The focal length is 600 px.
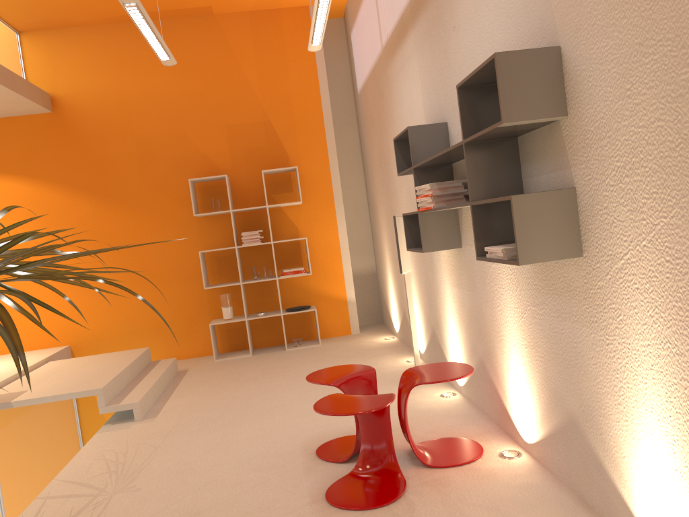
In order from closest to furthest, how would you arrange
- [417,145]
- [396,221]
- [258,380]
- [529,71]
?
[529,71]
[417,145]
[396,221]
[258,380]

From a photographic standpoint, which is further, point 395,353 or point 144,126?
point 144,126

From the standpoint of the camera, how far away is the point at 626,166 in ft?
6.23

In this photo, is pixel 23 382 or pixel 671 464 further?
pixel 23 382

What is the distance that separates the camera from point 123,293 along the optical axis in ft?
22.2

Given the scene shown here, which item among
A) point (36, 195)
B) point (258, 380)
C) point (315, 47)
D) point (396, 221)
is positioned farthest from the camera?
point (36, 195)

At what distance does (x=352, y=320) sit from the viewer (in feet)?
23.2

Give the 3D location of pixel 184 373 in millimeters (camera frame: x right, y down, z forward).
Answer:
(-1640, 1179, 6096)

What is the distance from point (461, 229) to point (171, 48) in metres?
4.58

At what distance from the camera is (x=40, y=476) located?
5661mm

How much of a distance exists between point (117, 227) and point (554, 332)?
5.45 metres

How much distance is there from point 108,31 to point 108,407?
4.29 metres

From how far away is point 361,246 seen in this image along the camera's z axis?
755cm

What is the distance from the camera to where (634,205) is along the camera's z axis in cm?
188

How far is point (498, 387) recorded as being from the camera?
3423mm

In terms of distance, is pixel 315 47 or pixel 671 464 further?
pixel 315 47

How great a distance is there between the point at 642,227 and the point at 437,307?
9.18 feet

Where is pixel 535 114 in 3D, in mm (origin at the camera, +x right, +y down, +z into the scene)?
(708, -534, 2207)

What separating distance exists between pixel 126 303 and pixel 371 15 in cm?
408

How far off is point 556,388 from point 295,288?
4.59 meters

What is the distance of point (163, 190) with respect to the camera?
22.2 feet

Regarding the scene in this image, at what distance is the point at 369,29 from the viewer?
582 centimetres

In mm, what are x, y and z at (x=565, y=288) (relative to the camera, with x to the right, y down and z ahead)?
(899, 122, 2428)
